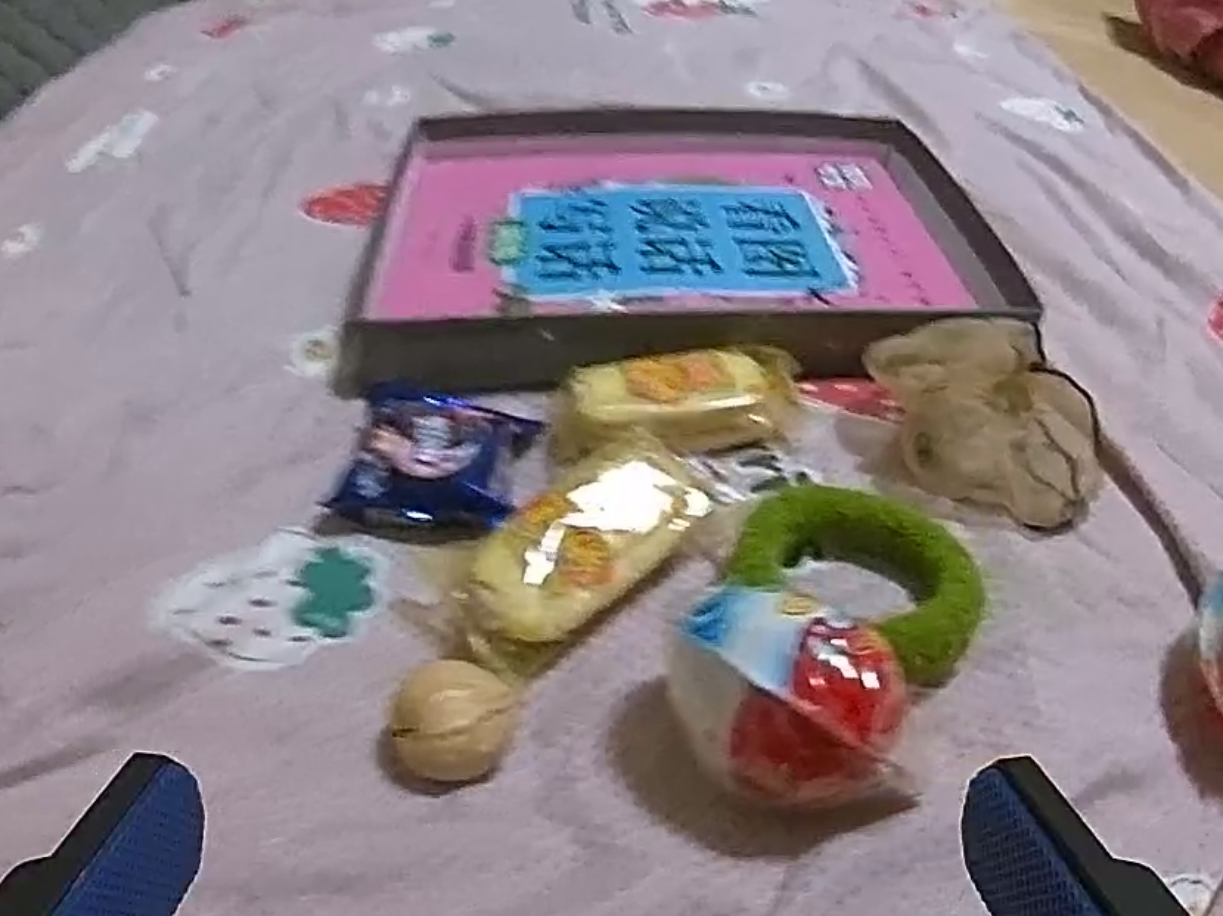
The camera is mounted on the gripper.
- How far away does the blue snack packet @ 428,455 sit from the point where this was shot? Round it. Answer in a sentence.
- The blue snack packet @ 428,455 is at a depth of 31 cm.
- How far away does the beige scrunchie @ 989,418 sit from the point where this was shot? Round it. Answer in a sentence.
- The beige scrunchie @ 989,418 is at a depth of 30 cm.
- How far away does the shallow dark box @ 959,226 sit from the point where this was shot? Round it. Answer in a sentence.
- The shallow dark box @ 959,226 is at a depth of 45 cm.
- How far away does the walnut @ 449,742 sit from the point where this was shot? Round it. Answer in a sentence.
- The walnut @ 449,742 is at a depth of 23 cm.
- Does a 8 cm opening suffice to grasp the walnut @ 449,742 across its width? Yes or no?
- yes
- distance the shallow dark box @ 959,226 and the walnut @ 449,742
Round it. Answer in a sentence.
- Taking depth into account, the shallow dark box @ 959,226 and the walnut @ 449,742 are 38 cm apart.
